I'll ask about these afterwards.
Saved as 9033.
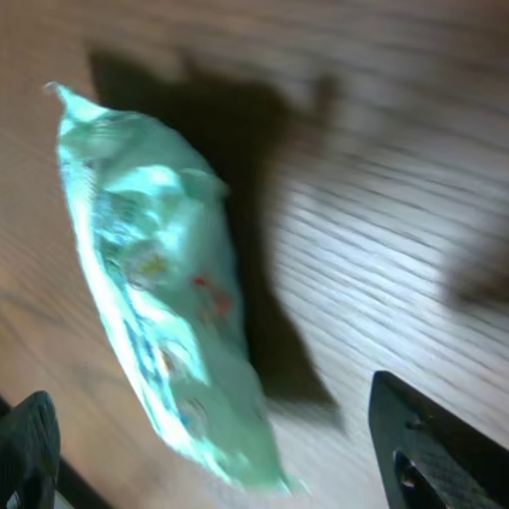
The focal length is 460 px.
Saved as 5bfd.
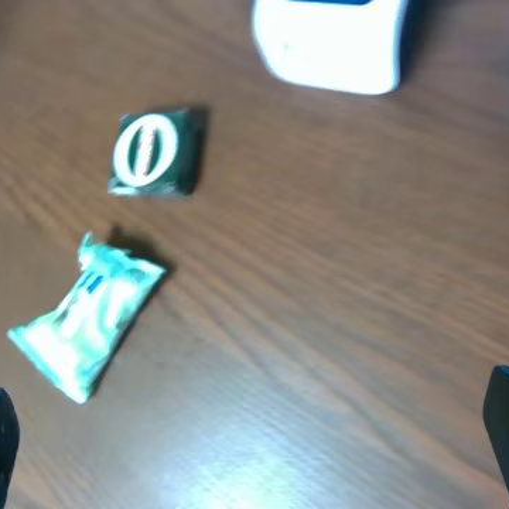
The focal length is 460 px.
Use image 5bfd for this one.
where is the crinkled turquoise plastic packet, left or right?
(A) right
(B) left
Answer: (B) left
